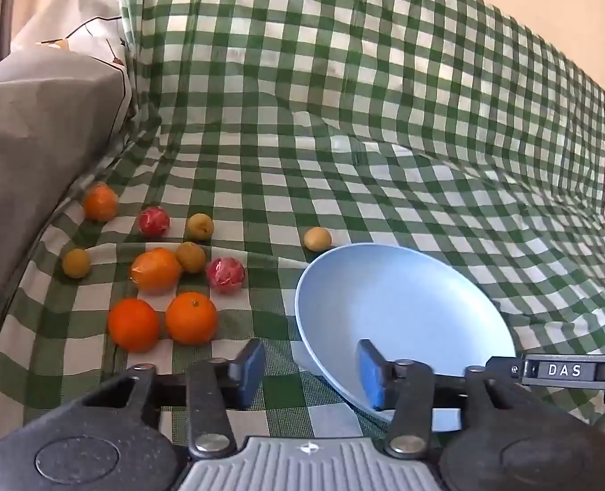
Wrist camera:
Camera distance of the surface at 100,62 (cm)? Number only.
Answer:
32.8
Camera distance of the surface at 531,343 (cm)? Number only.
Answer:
28.2
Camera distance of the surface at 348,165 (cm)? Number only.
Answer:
52.4
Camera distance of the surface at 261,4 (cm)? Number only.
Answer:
47.1
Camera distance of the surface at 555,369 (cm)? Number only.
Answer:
14.1
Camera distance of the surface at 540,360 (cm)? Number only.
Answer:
15.3
